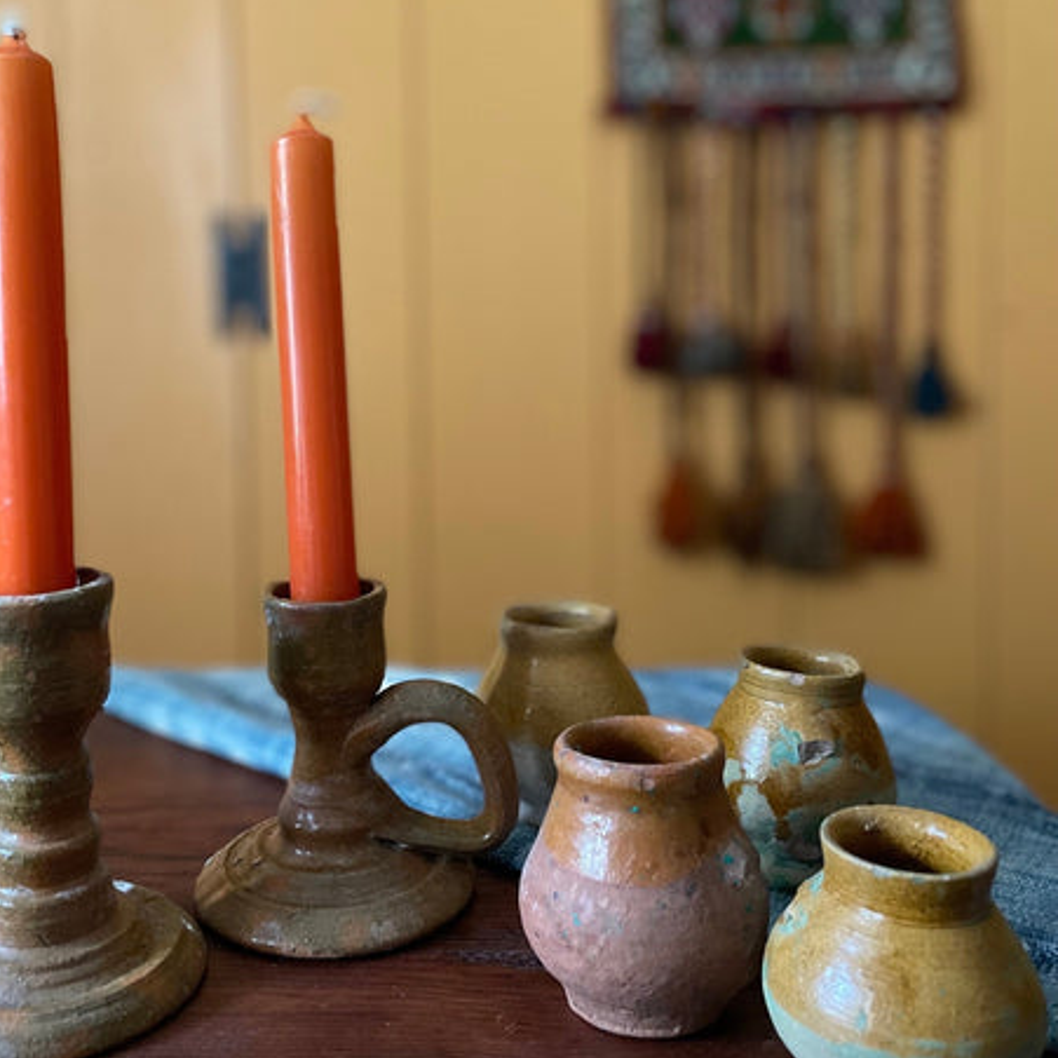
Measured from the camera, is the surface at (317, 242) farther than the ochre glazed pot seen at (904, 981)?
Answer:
Yes.
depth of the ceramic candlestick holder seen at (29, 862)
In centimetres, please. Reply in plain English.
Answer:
61.0 cm.
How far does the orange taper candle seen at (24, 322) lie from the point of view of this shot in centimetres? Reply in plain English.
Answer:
Somewhere near 58.9 cm.
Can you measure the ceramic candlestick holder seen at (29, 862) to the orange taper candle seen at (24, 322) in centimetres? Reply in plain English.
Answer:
Around 17.2 cm, point to point.
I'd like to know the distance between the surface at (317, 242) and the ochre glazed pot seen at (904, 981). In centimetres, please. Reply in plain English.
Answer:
It's about 30.6 cm.
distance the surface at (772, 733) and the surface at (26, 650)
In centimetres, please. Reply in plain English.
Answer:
It's about 25.7 cm.
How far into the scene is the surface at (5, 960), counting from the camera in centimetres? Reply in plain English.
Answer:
It's about 60.5 cm away.
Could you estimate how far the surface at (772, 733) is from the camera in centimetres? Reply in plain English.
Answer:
About 66.4 cm.
